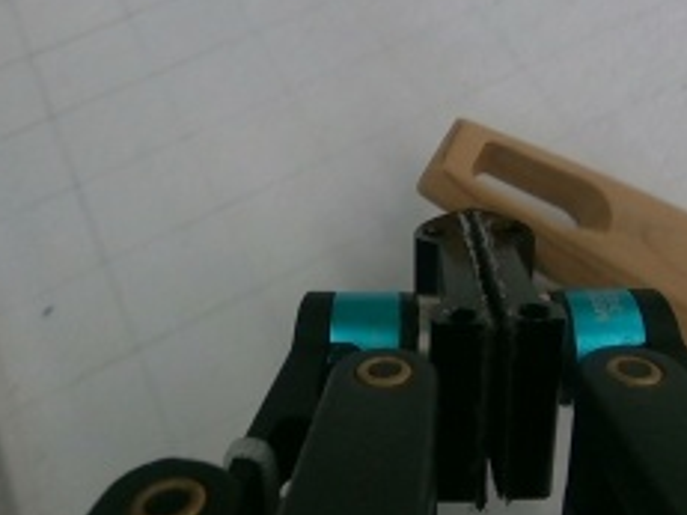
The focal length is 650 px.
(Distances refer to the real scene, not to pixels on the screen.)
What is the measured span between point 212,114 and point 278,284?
0.141 ft

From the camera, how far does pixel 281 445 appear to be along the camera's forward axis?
71 millimetres

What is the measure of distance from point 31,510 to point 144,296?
4.0cm

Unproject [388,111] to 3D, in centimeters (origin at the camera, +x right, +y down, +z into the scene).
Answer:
(1.0, -3.1, 13.8)

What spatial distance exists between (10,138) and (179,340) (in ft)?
0.204

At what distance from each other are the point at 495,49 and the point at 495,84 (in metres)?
0.010

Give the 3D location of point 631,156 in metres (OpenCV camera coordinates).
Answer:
(0.060, -0.021, 0.128)

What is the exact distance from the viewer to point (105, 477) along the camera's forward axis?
0.113 meters

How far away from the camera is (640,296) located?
0.078 m

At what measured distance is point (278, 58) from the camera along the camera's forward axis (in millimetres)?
146

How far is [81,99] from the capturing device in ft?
0.481

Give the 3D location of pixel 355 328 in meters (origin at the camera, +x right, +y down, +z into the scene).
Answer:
(0.002, 0.009, 0.081)

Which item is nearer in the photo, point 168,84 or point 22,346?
point 22,346

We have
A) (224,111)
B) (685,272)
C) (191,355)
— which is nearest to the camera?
(685,272)

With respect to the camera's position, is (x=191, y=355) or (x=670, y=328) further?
(x=191, y=355)

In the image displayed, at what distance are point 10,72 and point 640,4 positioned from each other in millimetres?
146

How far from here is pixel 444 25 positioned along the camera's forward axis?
0.480 feet

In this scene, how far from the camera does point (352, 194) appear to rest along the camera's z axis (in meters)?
0.131

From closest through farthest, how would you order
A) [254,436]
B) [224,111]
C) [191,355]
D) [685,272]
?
[254,436] < [685,272] < [191,355] < [224,111]

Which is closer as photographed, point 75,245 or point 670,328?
point 670,328

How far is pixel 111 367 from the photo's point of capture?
0.397ft

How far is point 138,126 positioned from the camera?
14.2 cm

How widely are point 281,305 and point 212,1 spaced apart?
7.9cm
